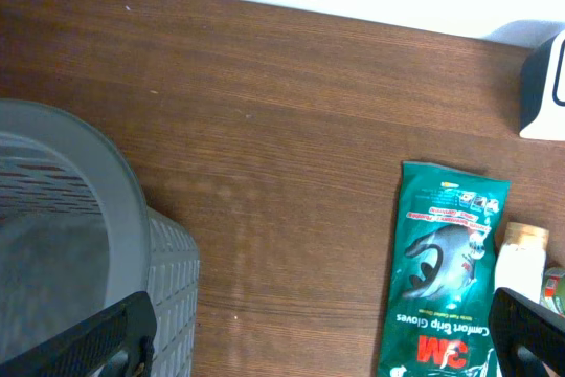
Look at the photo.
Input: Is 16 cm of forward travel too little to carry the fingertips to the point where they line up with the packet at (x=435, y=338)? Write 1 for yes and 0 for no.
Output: 1
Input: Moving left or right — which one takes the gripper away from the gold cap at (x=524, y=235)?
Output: Left.
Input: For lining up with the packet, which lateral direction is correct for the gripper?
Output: Right.
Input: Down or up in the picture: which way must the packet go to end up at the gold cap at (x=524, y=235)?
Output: Up.
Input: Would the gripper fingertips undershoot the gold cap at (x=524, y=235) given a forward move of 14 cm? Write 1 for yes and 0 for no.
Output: 1
